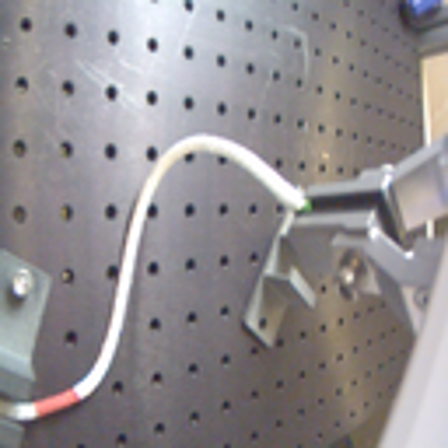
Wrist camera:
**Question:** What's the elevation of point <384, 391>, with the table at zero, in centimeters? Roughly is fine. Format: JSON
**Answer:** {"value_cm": 0}

